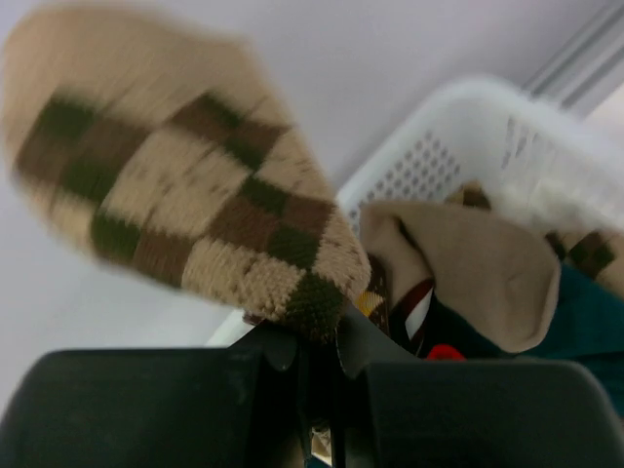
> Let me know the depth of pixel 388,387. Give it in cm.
about 3.3 centimeters
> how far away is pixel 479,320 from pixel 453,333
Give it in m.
about 0.030 meters
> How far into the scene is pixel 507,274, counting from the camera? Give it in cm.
about 22.8 centimeters
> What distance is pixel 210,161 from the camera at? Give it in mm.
about 103 millimeters
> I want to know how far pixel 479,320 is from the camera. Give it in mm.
about 243 millimeters
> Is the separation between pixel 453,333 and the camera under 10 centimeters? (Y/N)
N
